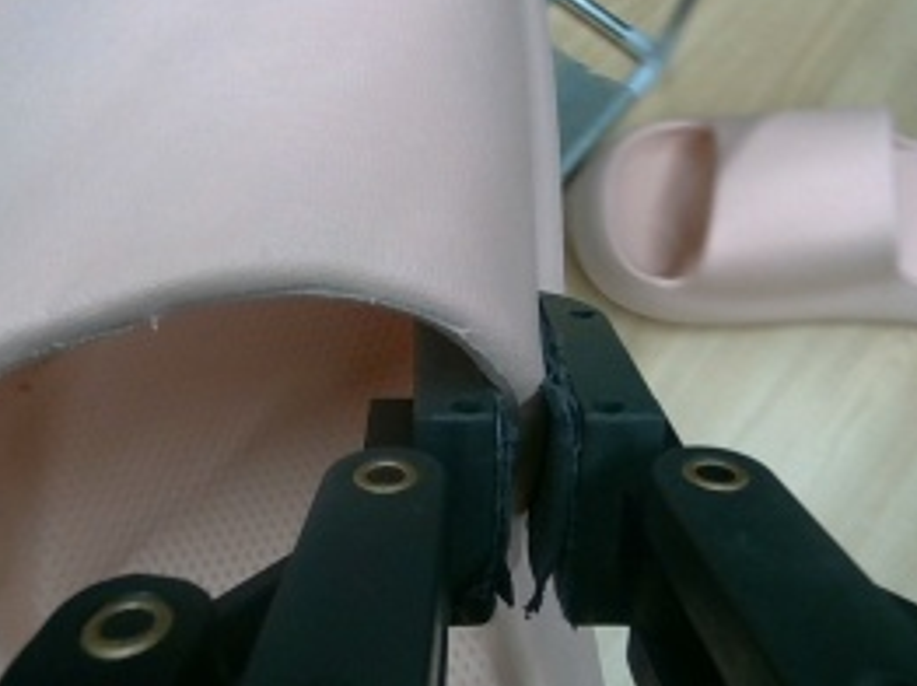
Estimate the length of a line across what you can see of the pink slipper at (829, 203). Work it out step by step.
Actual size ≈ 9.4 cm
Endpoints: (827, 316), (832, 113)
Apparent size = √((832 − 827)² + (316 − 113)²) = 203 px
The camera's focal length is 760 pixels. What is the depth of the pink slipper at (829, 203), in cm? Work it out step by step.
Depth = focal length × actual size ÷ apparent size = 760 × 9.4 ÷ 203 = 35.2 cm
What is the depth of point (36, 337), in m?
0.09
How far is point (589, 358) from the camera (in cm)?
9.8
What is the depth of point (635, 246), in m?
0.35
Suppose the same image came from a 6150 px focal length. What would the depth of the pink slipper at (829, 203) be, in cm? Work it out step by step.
Depth = focal length × actual size ÷ apparent size = 6150 × 9.4 ÷ 203 = 284.8 cm
